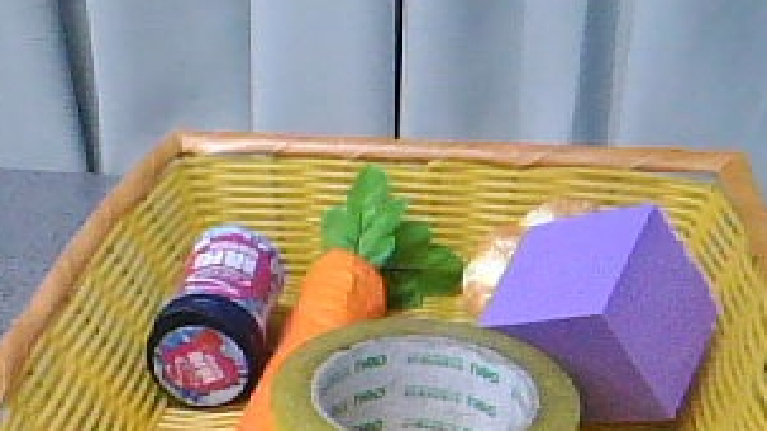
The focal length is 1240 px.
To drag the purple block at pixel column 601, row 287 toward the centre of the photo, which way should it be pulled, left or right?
Left.
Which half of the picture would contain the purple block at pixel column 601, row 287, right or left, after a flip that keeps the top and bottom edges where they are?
Left.
